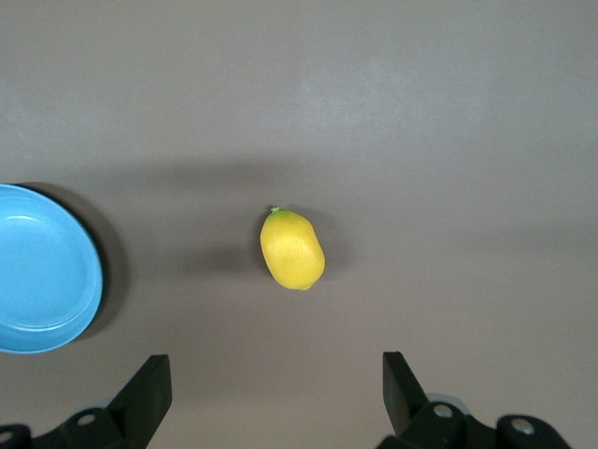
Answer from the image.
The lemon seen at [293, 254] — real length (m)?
around 0.092m

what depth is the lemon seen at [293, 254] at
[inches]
around 14.1in

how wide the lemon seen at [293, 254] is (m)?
around 0.056m

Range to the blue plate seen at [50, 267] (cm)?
around 41.4cm

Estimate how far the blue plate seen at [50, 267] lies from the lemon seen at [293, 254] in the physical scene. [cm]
around 28.8cm

